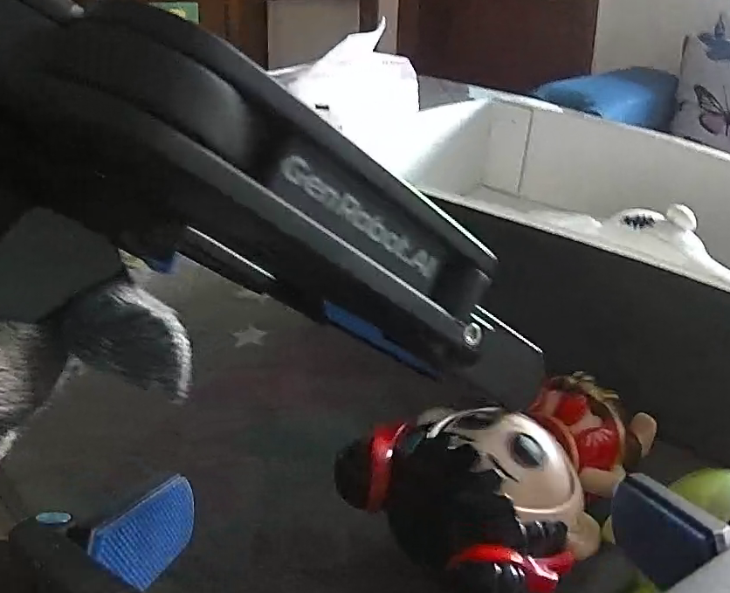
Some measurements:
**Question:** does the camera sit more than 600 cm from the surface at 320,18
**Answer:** nope

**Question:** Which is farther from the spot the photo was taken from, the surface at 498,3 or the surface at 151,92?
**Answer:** the surface at 498,3

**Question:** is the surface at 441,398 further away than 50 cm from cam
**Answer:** nope

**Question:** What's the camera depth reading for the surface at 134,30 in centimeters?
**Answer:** 9.4 cm

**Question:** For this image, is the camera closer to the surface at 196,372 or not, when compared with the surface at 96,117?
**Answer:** nope

